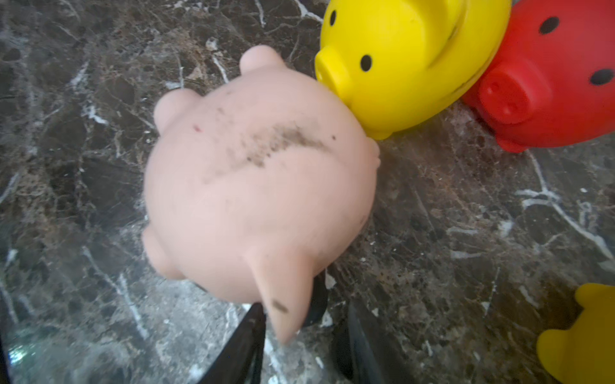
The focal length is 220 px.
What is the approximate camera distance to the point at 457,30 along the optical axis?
0.10 meters

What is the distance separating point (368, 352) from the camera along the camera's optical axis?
0.218ft

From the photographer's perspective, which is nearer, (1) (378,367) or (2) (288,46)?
(1) (378,367)

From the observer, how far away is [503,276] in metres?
0.16

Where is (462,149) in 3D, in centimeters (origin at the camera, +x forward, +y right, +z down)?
(18.6, 13.6, -3.4)

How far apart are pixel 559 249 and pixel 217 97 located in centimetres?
25.4

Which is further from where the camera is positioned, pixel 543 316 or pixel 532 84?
pixel 543 316

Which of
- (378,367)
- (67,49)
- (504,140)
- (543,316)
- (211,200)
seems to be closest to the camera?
(378,367)

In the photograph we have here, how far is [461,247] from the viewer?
0.537 ft

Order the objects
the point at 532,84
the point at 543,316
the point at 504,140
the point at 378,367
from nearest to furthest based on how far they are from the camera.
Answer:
the point at 378,367 → the point at 532,84 → the point at 543,316 → the point at 504,140

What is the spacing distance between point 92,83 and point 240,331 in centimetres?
26.5

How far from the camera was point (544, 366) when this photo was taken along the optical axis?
0.14 meters

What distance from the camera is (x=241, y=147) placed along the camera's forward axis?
0.08 metres

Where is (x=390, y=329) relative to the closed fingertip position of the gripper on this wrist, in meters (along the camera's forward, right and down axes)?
(0.053, 0.057, 0.039)

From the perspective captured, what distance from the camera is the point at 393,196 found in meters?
0.17

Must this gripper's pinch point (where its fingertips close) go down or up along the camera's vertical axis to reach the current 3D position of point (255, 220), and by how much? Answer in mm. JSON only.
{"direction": "up", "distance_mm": 40}

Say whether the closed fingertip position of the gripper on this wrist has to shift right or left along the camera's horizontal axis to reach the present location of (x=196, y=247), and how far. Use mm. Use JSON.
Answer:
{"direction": "left", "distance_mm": 43}

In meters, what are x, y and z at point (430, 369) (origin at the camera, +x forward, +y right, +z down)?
(0.142, 0.083, 0.110)

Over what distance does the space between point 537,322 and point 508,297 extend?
0.02 meters

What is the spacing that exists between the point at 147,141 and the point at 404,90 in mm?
206

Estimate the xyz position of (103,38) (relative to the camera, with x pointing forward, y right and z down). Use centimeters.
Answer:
(22.0, -20.9, -14.6)

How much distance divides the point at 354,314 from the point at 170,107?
123 mm

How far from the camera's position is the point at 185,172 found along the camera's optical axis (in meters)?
0.08

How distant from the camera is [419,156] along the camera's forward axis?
0.604ft

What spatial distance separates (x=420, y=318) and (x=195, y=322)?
0.515 feet

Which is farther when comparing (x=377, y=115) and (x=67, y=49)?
(x=67, y=49)

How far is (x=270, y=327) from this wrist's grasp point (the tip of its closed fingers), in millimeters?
70
